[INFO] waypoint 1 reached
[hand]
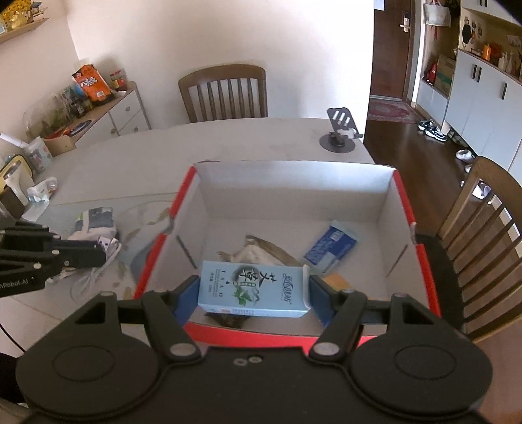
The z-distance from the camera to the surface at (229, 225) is 38.6 centimetres.
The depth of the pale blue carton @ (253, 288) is 12.8 centimetres.
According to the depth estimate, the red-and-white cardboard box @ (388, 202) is 30.1 centimetres from the camera.
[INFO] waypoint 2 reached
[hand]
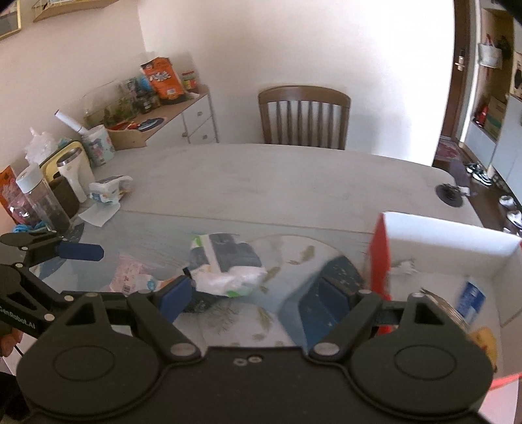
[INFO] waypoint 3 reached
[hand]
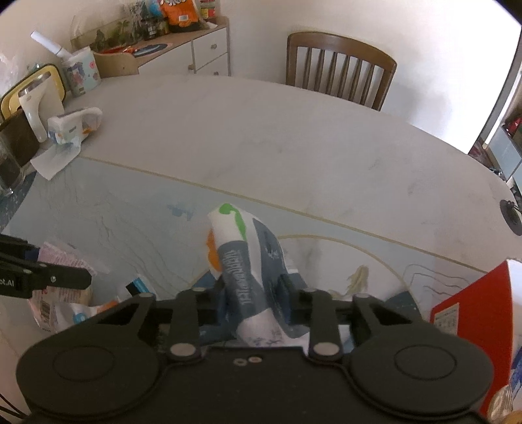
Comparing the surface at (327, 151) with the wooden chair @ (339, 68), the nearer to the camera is the surface at (327, 151).
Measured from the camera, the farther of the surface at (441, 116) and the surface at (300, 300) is the surface at (441, 116).
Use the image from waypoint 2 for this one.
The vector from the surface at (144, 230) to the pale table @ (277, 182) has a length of 30.3 centimetres.
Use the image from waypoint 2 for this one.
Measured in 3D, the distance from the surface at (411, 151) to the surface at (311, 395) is 145.9 centimetres.
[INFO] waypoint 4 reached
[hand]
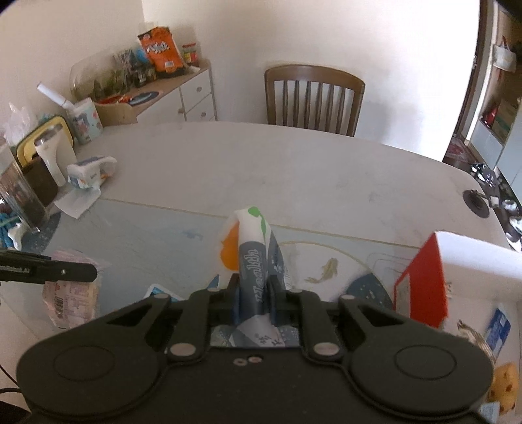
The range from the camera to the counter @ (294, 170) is 43.8 centimetres.
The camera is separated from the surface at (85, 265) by 19.5 centimetres.
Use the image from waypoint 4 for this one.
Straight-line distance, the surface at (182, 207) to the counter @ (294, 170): 21.0 centimetres.
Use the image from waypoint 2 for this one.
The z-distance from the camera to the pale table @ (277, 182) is 52.9 centimetres.
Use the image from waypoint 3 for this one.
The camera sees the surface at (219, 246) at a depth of 12.9 centimetres.
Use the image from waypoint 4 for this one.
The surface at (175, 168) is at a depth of 46.2 centimetres.
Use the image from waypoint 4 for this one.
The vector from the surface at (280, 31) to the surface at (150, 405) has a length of 120.6 centimetres.
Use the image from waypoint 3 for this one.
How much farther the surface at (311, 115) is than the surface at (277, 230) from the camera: 12.5 centimetres.
